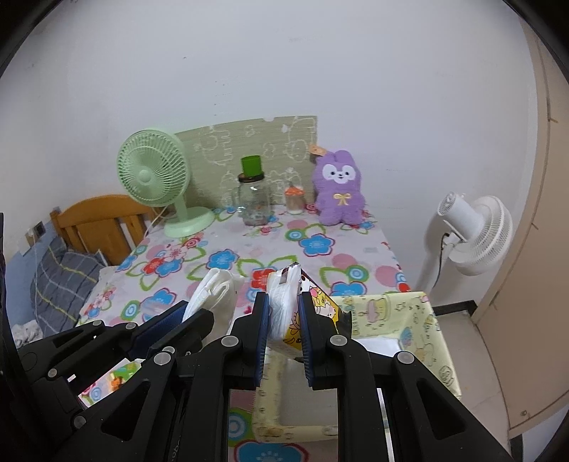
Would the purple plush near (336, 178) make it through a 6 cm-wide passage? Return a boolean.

False

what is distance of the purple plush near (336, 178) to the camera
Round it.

It's roughly 55 cm from the lens.

